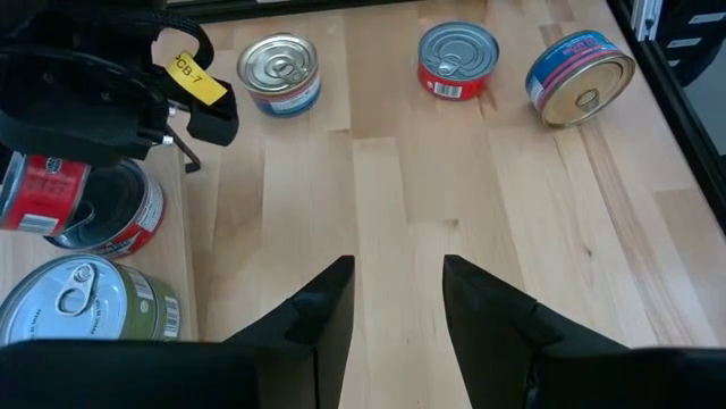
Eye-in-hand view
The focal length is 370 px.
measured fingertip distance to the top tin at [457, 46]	35.4 cm
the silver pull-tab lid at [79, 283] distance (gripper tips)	22.9 cm
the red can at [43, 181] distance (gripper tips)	22.2 cm
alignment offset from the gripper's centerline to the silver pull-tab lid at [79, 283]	19.3 cm left, 6.9 cm down
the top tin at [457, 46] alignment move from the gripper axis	8.7 cm right, 8.4 cm up
